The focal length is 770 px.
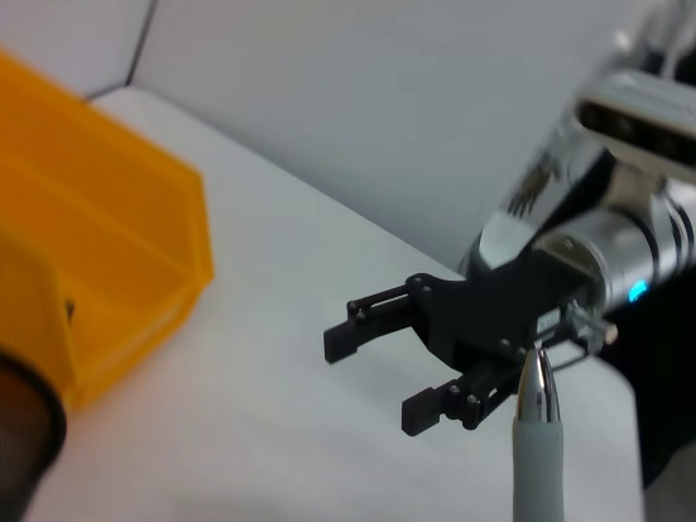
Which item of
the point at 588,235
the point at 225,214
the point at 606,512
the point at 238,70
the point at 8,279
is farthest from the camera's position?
the point at 238,70

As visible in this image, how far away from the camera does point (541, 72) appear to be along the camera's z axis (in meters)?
0.74

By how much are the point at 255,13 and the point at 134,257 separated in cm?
35.8

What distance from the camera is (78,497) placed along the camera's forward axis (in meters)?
0.40

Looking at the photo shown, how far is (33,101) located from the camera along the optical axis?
1.566ft

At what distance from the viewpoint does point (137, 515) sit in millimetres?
404

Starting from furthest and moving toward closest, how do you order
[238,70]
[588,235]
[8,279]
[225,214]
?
[238,70] > [225,214] > [588,235] > [8,279]

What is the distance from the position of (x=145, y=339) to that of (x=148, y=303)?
0.192 ft

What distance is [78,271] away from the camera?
513mm

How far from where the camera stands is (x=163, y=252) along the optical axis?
0.49 m

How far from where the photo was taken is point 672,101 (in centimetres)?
40.1

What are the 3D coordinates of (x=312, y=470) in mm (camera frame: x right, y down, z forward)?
(-22, 133, 486)

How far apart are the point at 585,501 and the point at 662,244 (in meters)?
0.24

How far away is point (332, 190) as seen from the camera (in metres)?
0.83

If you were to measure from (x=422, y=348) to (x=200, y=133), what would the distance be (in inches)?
12.69

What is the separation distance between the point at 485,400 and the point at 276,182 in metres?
0.46

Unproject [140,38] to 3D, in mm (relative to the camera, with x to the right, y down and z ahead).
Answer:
(-210, -225, 792)

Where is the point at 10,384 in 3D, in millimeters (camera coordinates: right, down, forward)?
(-138, 51, 316)

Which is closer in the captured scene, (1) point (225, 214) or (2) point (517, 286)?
(2) point (517, 286)

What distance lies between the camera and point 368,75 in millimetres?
767

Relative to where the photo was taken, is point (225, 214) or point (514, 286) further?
point (225, 214)

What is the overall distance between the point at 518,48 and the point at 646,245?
0.34 meters
